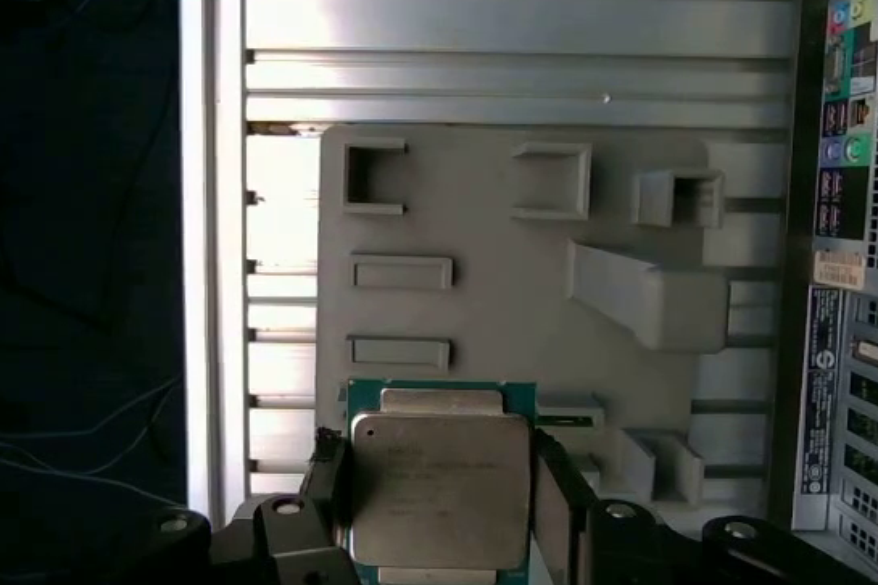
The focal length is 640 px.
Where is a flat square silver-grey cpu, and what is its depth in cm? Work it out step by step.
Pixel: (439, 492)
Endpoints: (439, 570), (441, 415)
Apparent size = √((441 − 439)² + (570 − 415)²) = 155 px
Actual size ≈ 3.8 cm
Depth = focal length × actual size ÷ apparent size = 640 × 3.8 ÷ 155 = 15.7 cm
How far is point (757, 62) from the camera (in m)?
0.357
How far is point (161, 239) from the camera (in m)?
1.206
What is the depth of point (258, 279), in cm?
37.1
